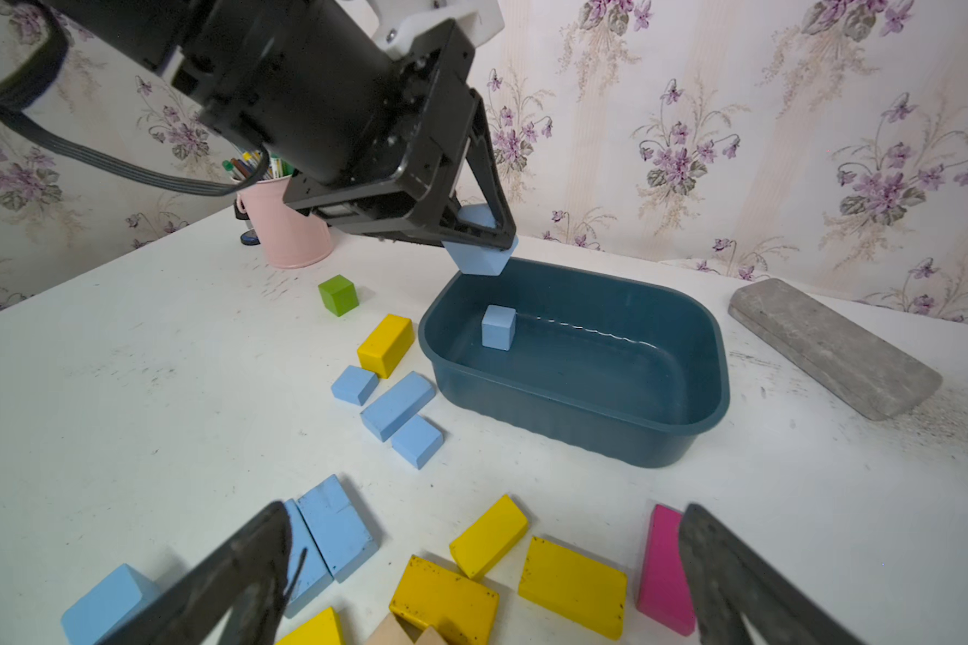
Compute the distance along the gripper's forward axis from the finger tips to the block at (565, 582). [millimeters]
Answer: About 70mm
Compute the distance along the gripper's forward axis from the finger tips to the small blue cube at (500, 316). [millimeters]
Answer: About 282mm
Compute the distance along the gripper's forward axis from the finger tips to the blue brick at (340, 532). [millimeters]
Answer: About 95mm
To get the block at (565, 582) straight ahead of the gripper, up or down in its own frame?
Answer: Down
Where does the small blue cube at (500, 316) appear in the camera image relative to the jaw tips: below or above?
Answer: Above
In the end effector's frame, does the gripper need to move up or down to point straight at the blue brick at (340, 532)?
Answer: Down
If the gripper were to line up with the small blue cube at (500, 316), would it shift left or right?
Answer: Right
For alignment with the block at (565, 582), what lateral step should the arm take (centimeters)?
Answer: Right by 4.6cm
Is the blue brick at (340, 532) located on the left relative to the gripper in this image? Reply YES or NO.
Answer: YES
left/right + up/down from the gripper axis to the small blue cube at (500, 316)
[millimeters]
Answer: Right by 11mm and down by 85mm
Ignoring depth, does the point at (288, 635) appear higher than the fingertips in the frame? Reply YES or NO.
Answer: NO
